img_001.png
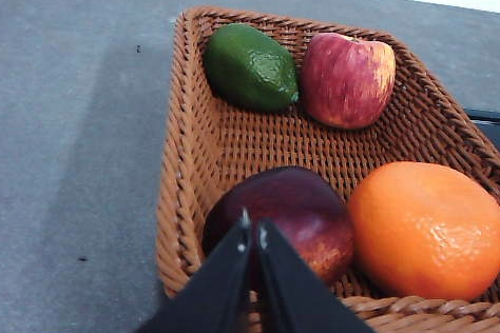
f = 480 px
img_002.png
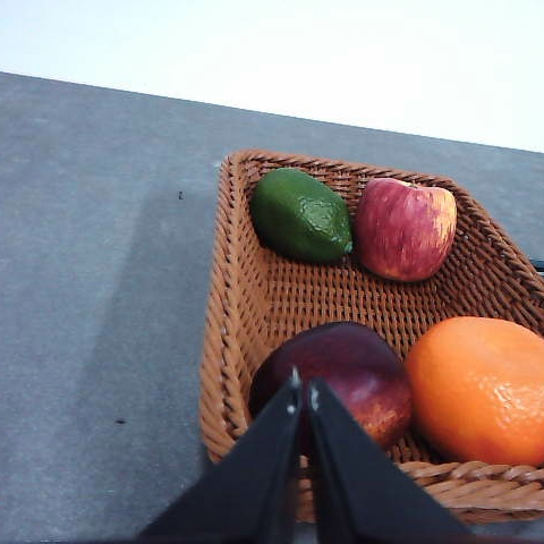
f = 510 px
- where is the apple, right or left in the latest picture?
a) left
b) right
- b)
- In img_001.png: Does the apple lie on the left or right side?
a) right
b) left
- a)
